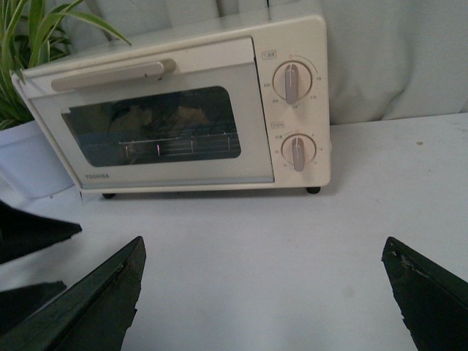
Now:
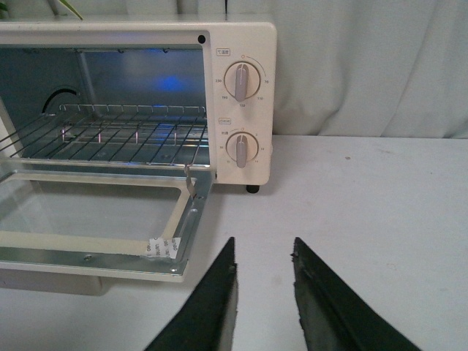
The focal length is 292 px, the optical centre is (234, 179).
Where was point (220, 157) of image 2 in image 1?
[276, 162]
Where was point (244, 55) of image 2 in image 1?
[292, 55]
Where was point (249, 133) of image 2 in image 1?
[305, 134]
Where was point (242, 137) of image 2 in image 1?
[297, 140]
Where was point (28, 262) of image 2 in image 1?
hidden
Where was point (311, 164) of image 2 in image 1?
[377, 154]
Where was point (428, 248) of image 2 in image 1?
out of view
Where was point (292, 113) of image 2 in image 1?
[350, 100]
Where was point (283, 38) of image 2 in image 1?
[333, 21]
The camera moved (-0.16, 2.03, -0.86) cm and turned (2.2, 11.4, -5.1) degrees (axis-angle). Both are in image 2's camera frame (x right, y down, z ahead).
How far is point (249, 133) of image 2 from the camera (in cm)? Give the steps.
Same point in image 1: (305, 134)
Lens distortion: small
Without the rotation = (305, 134) rotated by (-2.2, -11.4, 5.1) degrees = (249, 150)
Shift in y = 150 − 133 = 17 px
Pixels from centre = 150 − 179 = -29 px
Depth = (focal length × move down − pixels from centre × move ahead) ÷ shift = (292 × 2.03 − (-29) × (-0.86)) ÷ 17 = (592.76 − 24.94) ÷ 17 = 567.82 ÷ 17 = 33.4 cm
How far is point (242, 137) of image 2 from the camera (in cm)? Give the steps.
Same point in image 1: (297, 140)
Lens distortion: small
Without the rotation = (297, 140) rotated by (-2.2, -11.4, 5.1) degrees = (240, 155)
Shift in y = 155 − 137 = 18 px
Pixels from centre = 155 − 179 = -24 px
Depth = (focal length × move down − pixels from centre × move ahead) ÷ shift = (292 × 2.03 − (-24) × (-0.86)) ÷ 18 = (592.76 − 20.64) ÷ 18 = 572.12 ÷ 18 = 31.8 cm
